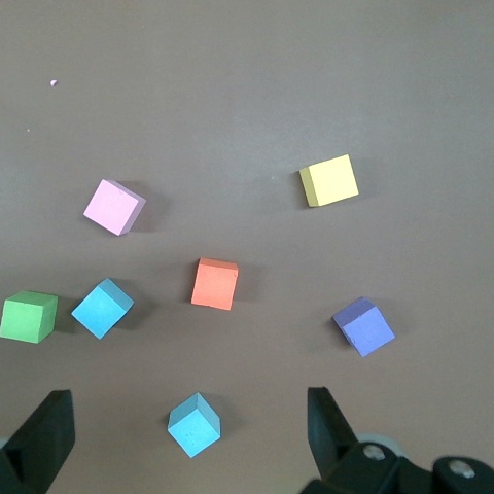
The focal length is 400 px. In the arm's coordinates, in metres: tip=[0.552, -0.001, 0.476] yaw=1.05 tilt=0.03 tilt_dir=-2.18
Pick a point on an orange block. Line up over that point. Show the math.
Orange block: at (216, 275)
Where the gripper would land: (216, 251)
Offset right in the picture ≈ 0.001 m
Offset up in the picture ≈ -0.027 m
Picture right, in the arm's axes = (cos(yaw), sin(yaw)) = (cos(1.05), sin(1.05)) = (0.498, 0.867)
Picture up, in the arm's axes = (-sin(yaw), cos(yaw)) = (-0.867, 0.498)
Move = offset right * picture right + offset up * picture up = 0.001 * (0.498, 0.867) + (-0.027) * (-0.867, 0.498) = (0.024, -0.013) m
Goal = tip + move = (0.552, -0.001) + (0.024, -0.013) = (0.576, -0.014) m
Length of the move = sqrt(0.024^2 + (-0.013)^2) = 0.027 m
Lined up before the move (within 0.02 m)? 0.027 >= 0.02, so no
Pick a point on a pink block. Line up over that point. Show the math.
Pink block: at (115, 206)
Where the gripper would land: (216, 251)
Offset right in the picture ≈ -0.142 m
Offset up in the picture ≈ 0.075 m
Picture right, in the arm's axes = (cos(yaw), sin(yaw)) = (cos(1.05), sin(1.05)) = (0.498, 0.867)
Picture up, in the arm's axes = (-sin(yaw), cos(yaw)) = (-0.867, 0.498)
Move = offset right * picture right + offset up * picture up = -0.142 * (0.498, 0.867) + 0.075 * (-0.867, 0.498) = (-0.136, -0.086) m
Goal = tip + move = (0.552, -0.001) + (-0.136, -0.086) = (0.416, -0.087) m
Length of the move = sqrt((-0.136)^2 + (-0.086)^2) = 0.161 m
Lined up before the move (within 0.02 m)? 0.161 >= 0.02, so no
